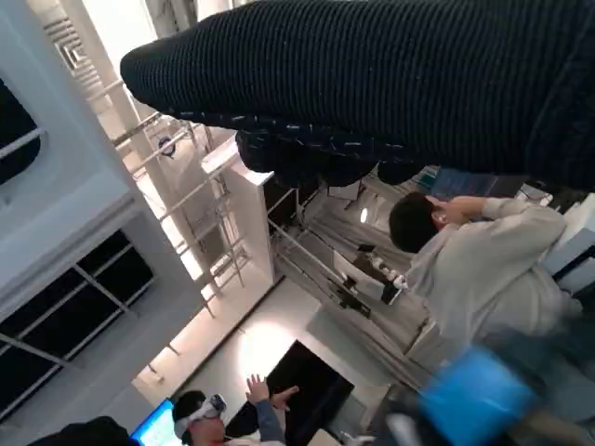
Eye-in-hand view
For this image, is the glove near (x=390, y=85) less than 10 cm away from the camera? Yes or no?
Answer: yes
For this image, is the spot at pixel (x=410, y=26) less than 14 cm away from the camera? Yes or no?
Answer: yes
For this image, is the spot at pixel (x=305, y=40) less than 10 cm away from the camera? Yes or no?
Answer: yes
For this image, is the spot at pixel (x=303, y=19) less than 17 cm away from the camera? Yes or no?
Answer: yes
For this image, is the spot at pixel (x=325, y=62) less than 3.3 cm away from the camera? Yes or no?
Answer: no
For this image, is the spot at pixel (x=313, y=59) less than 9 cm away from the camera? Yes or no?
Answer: yes
